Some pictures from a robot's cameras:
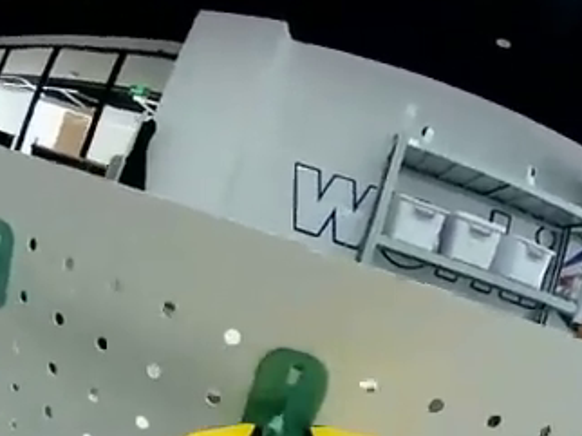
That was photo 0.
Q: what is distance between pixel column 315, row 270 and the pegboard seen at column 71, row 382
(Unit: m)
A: Best guess: 0.118 meters.
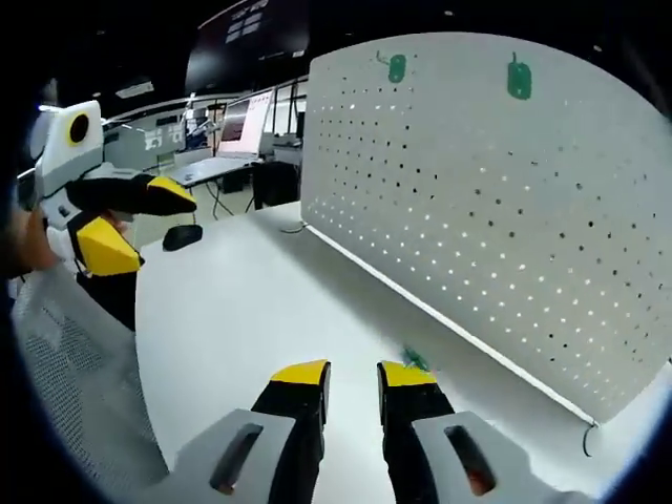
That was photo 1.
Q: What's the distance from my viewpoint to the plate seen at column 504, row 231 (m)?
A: Approximately 0.188 meters.
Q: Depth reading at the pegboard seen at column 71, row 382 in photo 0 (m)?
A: Close to 0.137 meters.
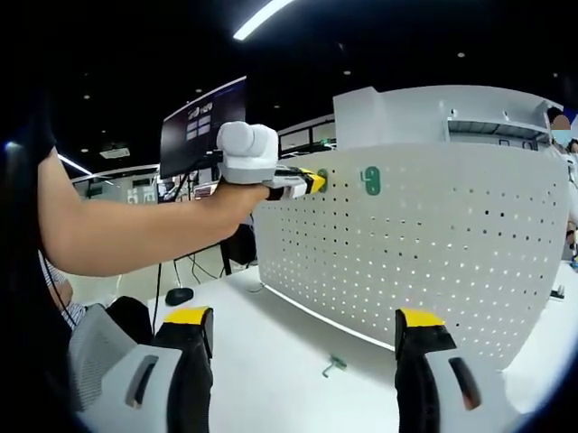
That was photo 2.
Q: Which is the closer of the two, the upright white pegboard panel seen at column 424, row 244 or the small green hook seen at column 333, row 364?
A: Going with the upright white pegboard panel.
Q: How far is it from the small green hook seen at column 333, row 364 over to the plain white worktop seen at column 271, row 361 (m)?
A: Roughly 0.117 meters.
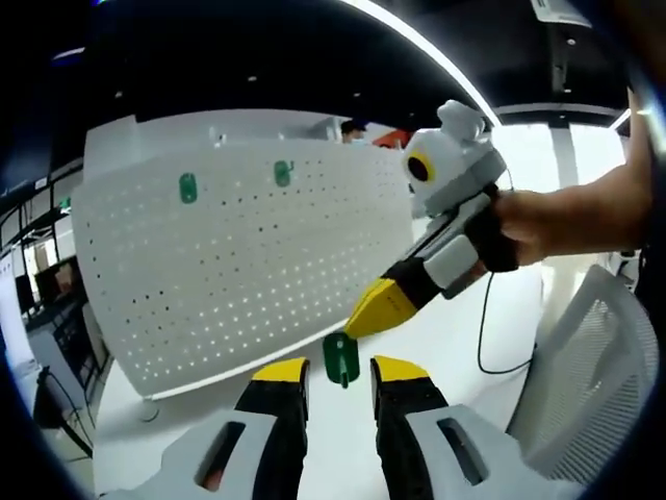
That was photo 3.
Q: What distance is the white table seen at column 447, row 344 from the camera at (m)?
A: I'd say 0.328 meters.
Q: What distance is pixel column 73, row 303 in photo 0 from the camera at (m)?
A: About 0.139 meters.
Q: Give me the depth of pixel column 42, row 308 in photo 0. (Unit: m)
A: Close to 0.142 meters.
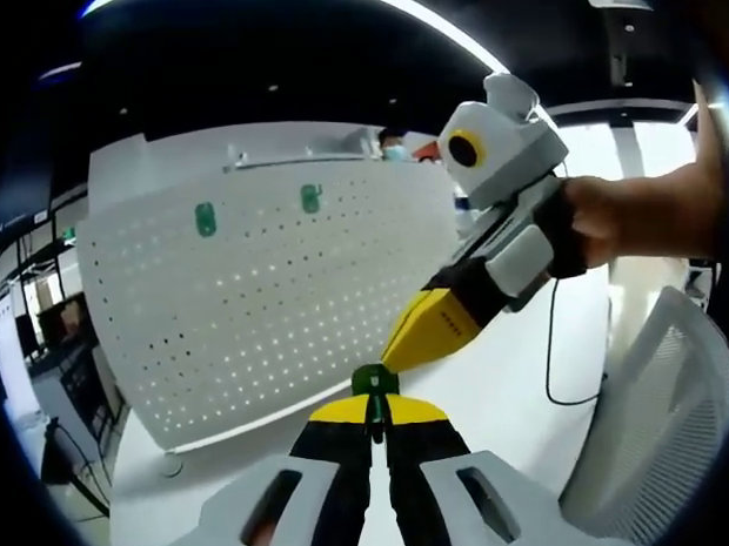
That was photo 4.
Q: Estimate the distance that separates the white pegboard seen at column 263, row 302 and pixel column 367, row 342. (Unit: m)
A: Approximately 0.195 meters.
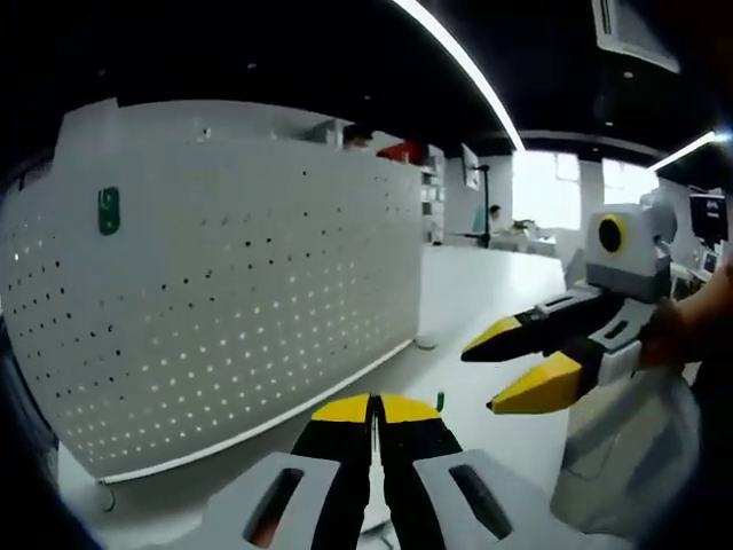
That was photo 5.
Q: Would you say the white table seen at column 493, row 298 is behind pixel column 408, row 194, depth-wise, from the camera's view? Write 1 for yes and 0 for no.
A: 1
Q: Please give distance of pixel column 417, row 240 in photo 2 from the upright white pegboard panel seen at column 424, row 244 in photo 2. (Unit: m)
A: Roughly 0.013 meters in a straight line.
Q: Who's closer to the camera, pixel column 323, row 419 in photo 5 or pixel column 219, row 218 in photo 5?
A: Should be pixel column 323, row 419 in photo 5.
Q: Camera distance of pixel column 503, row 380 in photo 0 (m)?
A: Roughly 0.112 meters from the viewpoint.
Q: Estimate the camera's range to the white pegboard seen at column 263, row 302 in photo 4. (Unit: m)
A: I'd estimate 0.327 meters.
